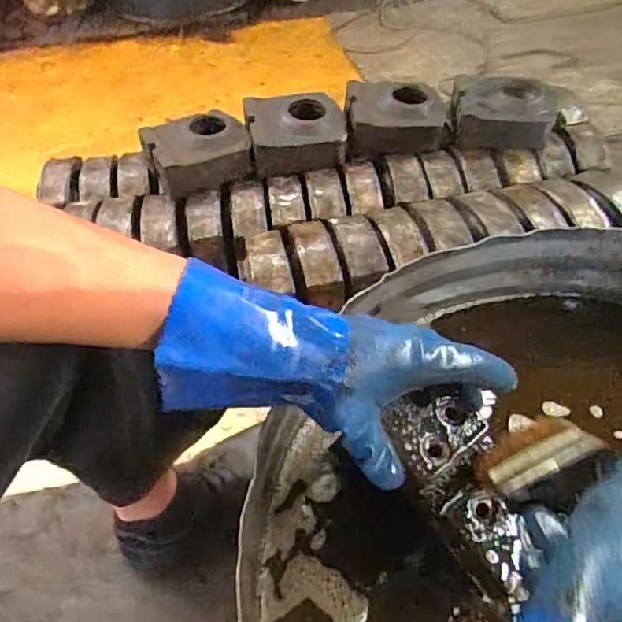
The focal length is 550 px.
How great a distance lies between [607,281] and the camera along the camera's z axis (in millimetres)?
594

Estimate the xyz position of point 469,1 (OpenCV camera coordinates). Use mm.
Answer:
(641, -1251, 2219)

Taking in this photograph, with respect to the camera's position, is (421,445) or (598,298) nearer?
(421,445)

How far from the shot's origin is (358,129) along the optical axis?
106.7 cm

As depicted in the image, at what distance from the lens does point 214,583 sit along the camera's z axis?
0.72 m

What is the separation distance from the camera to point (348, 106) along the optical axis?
1.12 m

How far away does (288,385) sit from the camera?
361 millimetres

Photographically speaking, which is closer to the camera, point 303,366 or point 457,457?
point 303,366

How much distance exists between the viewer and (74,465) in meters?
0.56

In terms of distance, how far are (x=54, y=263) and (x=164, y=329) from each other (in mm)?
74

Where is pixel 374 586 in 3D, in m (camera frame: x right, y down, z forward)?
(0.050, 0.216, 0.432)

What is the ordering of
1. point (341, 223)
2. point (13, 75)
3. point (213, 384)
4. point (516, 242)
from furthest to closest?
point (13, 75) > point (341, 223) > point (516, 242) > point (213, 384)

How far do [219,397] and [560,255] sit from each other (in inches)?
15.97

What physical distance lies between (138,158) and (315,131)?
38.1 centimetres

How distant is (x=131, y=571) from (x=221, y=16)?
7.014ft

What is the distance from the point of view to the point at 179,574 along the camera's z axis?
0.73 meters

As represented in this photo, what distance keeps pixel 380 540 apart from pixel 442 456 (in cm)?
11.2

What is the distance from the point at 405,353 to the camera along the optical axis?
0.37 meters

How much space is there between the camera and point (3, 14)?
2349 millimetres

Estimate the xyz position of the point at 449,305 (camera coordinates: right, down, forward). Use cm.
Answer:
(15.4, -0.6, 61.0)

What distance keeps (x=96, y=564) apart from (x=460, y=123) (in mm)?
986

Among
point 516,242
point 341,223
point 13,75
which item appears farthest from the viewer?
point 13,75

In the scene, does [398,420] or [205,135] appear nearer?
[398,420]
